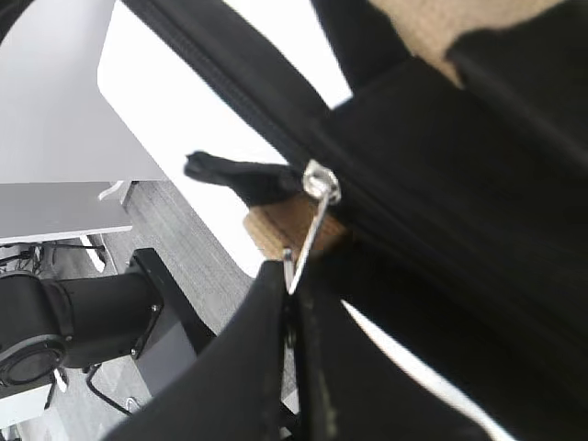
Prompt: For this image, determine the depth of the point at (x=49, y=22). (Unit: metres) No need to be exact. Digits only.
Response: 0.60

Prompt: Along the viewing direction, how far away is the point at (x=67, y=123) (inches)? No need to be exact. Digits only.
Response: 28

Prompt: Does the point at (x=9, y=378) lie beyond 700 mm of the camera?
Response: No

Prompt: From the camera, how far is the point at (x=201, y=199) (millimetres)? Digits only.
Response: 493

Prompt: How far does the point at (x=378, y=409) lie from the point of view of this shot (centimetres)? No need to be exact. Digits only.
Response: 6

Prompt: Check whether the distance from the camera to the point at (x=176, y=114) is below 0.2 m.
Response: No

